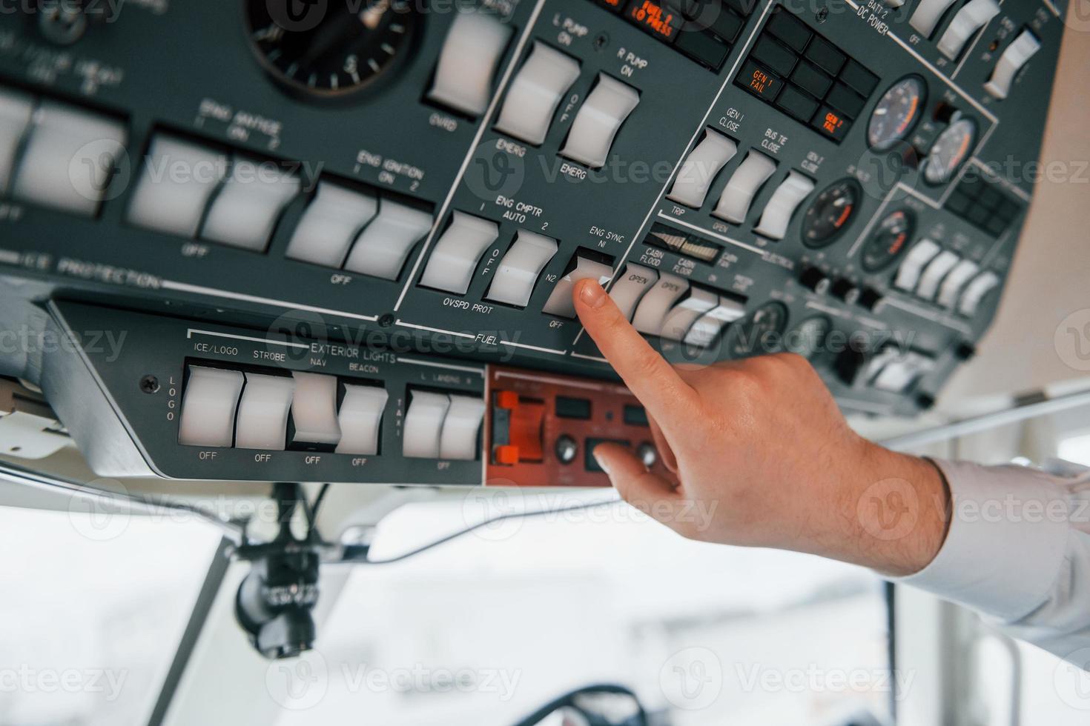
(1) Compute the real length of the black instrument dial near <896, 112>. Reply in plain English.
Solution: Along its longest axis, the black instrument dial near <896, 112> measures 0.05 m.
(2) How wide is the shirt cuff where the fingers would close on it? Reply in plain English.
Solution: To fit around the shirt cuff, the fingers should spread 0.08 m.
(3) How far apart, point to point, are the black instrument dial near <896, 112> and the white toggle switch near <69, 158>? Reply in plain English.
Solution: The actual distance between the black instrument dial near <896, 112> and the white toggle switch near <69, 158> is close to 0.42 m.
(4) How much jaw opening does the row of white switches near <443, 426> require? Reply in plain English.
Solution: Width-wise, the row of white switches near <443, 426> comes in at 0.04 m.
